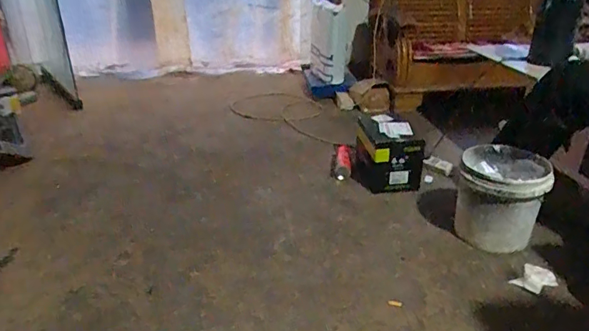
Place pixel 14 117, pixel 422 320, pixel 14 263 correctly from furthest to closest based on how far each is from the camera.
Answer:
pixel 14 117 > pixel 14 263 > pixel 422 320

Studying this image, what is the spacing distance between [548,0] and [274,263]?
1.219 meters

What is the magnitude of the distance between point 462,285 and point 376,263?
249 mm

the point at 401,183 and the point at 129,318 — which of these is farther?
the point at 401,183

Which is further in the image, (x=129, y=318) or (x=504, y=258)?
(x=504, y=258)

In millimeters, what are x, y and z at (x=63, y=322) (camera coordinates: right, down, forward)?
(-580, 395, 1152)

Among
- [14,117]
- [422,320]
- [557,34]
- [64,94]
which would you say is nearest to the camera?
[422,320]

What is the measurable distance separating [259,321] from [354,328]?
0.801 ft

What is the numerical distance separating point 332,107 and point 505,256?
1421 millimetres

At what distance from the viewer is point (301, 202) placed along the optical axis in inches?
65.65

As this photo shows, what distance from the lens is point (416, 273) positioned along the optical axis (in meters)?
1.325

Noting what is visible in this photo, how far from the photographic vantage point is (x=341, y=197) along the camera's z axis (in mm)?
1702

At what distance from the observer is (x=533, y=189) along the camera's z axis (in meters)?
1.264

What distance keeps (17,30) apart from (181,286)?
1525 mm

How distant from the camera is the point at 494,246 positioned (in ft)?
4.389

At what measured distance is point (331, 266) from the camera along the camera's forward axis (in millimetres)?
1374

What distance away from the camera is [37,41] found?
210.1cm

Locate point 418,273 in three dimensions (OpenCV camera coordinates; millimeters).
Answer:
(359, 312, 1328)

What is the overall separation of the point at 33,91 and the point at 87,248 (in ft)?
3.178

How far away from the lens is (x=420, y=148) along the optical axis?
1624 mm

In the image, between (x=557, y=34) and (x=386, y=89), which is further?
(x=386, y=89)

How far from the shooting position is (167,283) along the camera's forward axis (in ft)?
4.253

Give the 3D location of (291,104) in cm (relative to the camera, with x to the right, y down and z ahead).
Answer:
(-1.6, -35.1, 263.9)
